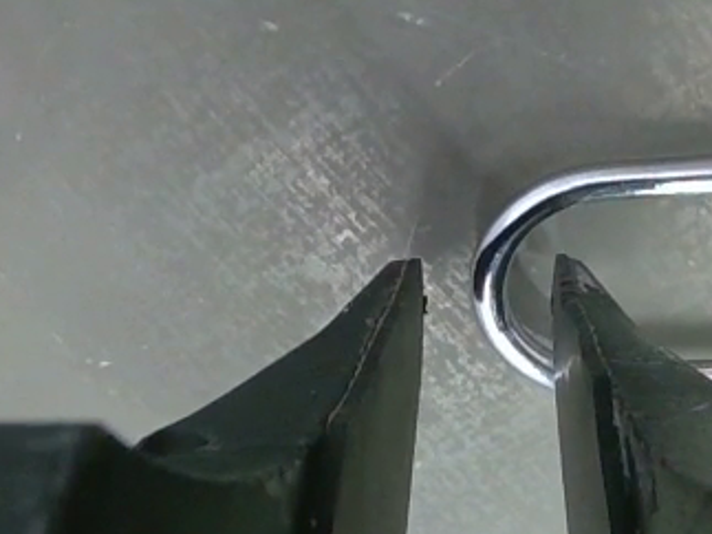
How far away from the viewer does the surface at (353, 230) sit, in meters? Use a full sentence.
The range from the camera to the surface at (353, 230) is 0.159 m.
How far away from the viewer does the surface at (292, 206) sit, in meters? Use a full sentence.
The range from the camera to the surface at (292, 206) is 0.159 m.
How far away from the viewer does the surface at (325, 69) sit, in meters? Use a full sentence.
The range from the camera to the surface at (325, 69) is 0.145 m.
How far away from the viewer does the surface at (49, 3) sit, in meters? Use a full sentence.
The range from the camera to the surface at (49, 3) is 0.149 m.
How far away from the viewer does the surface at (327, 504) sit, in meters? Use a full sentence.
The range from the camera to the surface at (327, 504) is 0.071 m.
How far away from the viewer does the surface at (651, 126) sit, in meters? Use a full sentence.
The range from the camera to the surface at (651, 126) is 0.138 m.
